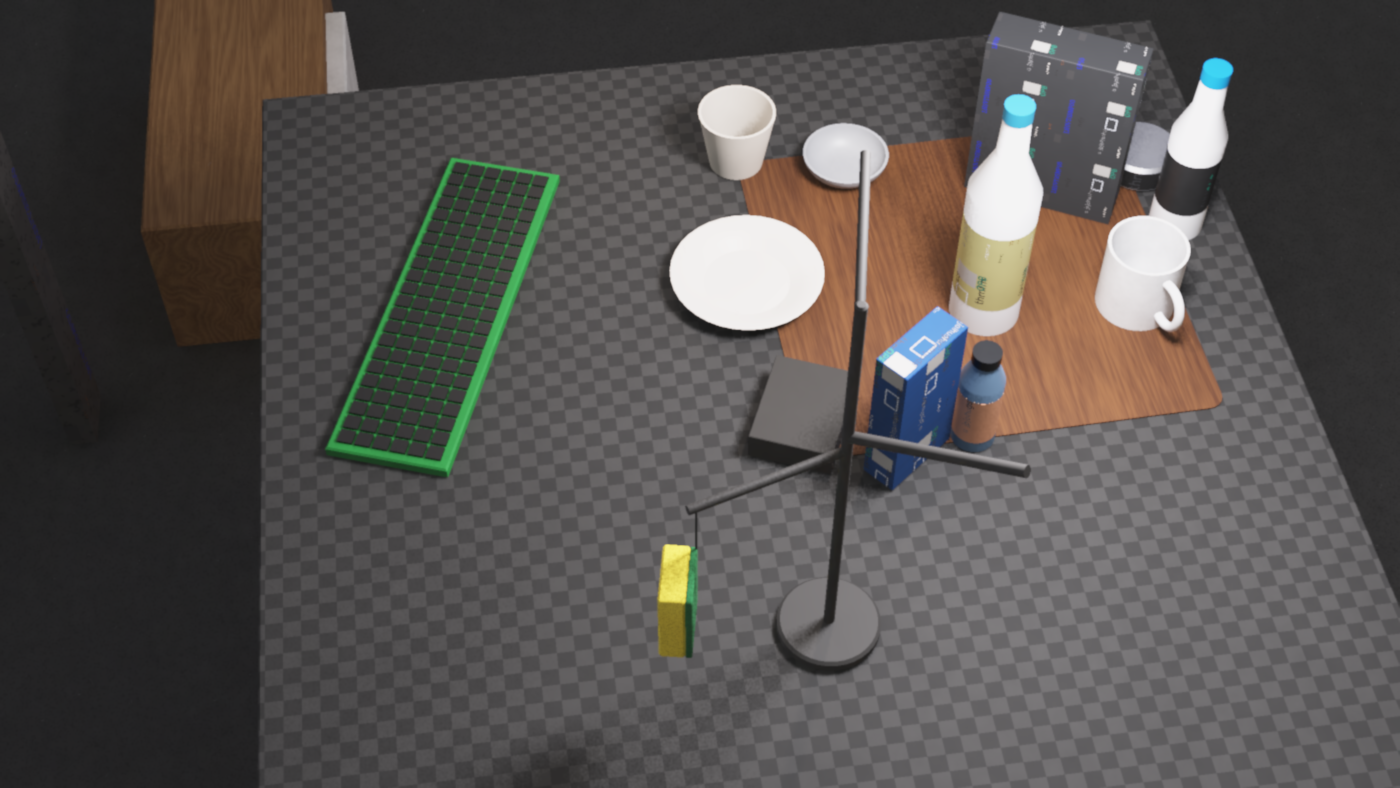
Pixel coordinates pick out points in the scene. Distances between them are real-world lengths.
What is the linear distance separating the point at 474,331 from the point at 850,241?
17.19 inches

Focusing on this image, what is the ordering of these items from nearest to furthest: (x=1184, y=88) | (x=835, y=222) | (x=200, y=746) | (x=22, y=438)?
(x=835, y=222)
(x=200, y=746)
(x=22, y=438)
(x=1184, y=88)

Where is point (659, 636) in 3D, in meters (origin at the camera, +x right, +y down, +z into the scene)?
(-0.035, 0.208, 1.666)

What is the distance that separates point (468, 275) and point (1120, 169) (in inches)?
28.55

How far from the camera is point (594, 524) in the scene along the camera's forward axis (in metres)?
1.944

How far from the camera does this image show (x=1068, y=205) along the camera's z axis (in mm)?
2200

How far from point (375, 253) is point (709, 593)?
0.584m

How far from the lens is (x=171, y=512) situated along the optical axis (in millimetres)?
3041

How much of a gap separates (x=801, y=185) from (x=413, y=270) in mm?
457

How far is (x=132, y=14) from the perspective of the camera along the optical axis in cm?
378.0

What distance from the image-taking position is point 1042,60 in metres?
2.059

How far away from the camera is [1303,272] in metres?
3.367

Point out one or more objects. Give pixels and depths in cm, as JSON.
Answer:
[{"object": "cup", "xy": [736, 129], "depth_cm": 226.6}, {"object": "sponge", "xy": [677, 601], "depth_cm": 162.1}]

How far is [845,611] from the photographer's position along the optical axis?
73.39 inches

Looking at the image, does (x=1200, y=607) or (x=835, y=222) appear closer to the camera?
(x=1200, y=607)

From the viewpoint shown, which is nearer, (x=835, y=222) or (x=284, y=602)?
(x=284, y=602)

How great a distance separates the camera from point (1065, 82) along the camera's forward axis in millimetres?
2070

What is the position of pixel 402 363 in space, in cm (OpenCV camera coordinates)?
(-31.5, -3.2, 205.4)
